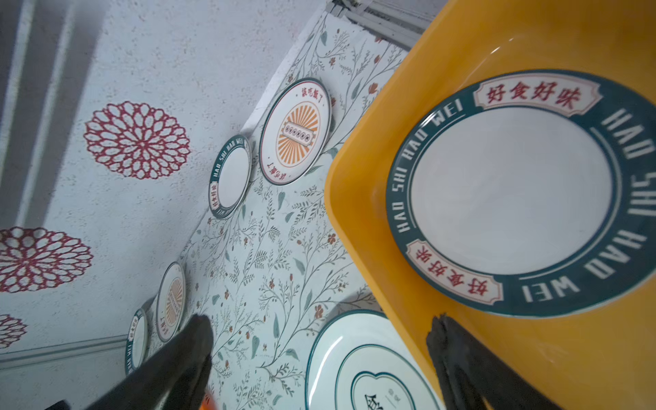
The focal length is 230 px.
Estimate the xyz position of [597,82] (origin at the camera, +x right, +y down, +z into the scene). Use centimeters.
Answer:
(18.4, -7.4, 15.5)

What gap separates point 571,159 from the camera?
6.45 inches

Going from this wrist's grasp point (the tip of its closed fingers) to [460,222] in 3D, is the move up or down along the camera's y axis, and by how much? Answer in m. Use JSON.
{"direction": "up", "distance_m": 0.031}

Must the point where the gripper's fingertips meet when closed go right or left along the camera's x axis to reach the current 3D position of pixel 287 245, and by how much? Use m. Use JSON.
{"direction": "left", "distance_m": 0.060}

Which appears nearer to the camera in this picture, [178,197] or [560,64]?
[560,64]

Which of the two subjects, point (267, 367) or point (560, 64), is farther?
point (267, 367)

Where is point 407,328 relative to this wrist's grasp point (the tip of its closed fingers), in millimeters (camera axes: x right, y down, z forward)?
(59, 35, 69)

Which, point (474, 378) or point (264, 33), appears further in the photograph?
point (264, 33)

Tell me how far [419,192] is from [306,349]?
0.241 metres

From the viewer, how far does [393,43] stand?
0.314 meters

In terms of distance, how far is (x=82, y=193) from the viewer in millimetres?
483

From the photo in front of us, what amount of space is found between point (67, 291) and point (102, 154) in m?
0.425

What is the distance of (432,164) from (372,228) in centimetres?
8.5

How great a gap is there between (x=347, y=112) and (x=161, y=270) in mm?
741

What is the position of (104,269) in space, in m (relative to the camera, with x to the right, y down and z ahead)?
(-0.600, 0.178, 0.620)

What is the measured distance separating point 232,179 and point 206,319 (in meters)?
0.472

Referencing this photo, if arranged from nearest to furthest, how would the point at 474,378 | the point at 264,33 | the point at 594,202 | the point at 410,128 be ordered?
the point at 474,378 → the point at 594,202 → the point at 410,128 → the point at 264,33

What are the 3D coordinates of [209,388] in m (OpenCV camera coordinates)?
(-0.219, 0.332, 0.429)

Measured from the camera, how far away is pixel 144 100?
1.418ft

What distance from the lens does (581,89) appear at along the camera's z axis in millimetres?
161

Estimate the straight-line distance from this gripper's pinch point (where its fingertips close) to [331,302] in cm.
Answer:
21.4

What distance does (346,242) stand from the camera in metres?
0.207

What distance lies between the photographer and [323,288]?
0.307 metres

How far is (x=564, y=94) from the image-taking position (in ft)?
0.552

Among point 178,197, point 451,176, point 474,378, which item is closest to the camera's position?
point 474,378

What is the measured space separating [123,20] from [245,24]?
187 millimetres

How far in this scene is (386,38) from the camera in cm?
32.6
